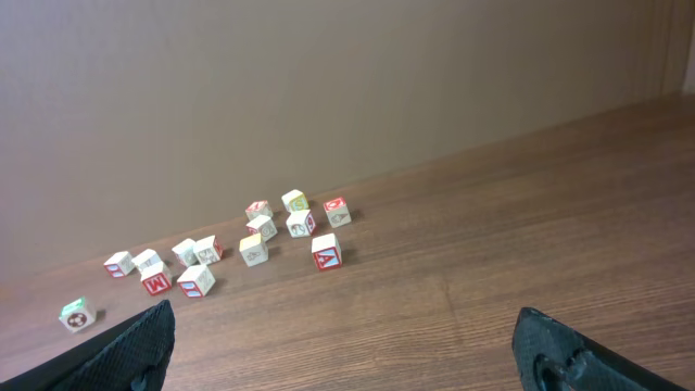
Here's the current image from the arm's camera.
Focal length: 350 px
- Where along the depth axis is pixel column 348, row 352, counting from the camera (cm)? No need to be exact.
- I'd say 31 centimetres.
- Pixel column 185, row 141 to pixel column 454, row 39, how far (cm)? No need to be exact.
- roughly 47 centimetres
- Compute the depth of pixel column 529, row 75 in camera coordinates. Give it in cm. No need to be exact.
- 56 centimetres or so.
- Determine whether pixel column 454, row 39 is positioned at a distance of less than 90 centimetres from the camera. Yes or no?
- yes
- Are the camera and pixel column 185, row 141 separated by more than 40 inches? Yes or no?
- no
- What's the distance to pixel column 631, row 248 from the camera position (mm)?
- Its depth is about 321 millimetres.
